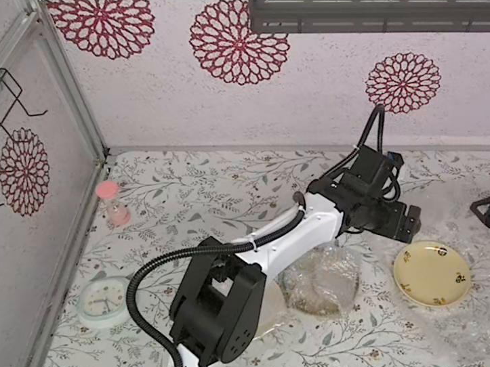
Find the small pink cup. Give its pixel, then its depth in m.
(119, 217), 1.089 m
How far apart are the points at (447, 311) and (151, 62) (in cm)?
80.0
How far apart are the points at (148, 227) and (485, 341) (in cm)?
72.3
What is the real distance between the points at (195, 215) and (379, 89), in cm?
50.6
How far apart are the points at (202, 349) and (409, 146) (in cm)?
80.3
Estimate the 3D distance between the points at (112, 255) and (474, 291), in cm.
74.1
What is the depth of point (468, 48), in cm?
107.7
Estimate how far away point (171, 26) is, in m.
1.02
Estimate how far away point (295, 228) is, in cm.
64.5
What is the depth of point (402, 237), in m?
0.87
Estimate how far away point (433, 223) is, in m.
1.09
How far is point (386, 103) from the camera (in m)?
1.19
